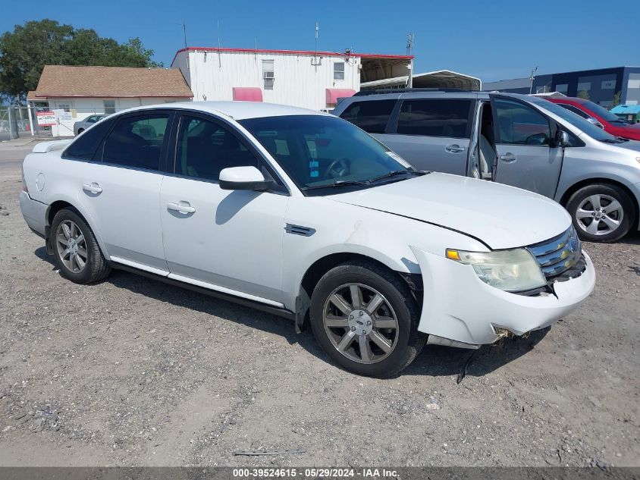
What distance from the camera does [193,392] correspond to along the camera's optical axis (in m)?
3.36

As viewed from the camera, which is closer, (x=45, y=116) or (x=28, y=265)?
(x=28, y=265)

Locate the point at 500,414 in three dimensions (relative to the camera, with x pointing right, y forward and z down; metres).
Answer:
(1.06, 3.10, 1.02)

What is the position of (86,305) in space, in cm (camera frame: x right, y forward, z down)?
(-210, 476, 59)

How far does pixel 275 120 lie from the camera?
4261 mm

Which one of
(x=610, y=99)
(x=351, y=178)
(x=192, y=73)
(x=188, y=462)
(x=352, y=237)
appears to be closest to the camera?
(x=188, y=462)

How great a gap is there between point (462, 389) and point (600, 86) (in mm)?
80494

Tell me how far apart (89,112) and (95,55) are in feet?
64.6

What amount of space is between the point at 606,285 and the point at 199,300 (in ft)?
12.8

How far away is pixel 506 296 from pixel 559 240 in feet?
2.26

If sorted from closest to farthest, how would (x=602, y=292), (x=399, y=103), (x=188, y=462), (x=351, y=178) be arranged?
(x=188, y=462) → (x=351, y=178) → (x=602, y=292) → (x=399, y=103)

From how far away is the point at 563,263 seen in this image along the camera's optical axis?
3374 millimetres

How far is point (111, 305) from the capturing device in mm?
4780

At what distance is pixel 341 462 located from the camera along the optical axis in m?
2.72

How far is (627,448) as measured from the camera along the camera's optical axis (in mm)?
2771

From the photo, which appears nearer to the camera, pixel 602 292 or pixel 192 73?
pixel 602 292

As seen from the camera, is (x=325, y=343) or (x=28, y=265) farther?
(x=28, y=265)

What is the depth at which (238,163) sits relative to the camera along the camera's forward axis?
3.97m

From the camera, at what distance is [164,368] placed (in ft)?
12.0

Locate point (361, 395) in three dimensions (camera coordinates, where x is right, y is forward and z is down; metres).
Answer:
(0.26, 3.30, 0.97)

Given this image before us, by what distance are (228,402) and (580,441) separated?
2004mm

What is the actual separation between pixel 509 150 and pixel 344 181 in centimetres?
399

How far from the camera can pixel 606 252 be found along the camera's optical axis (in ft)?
20.2
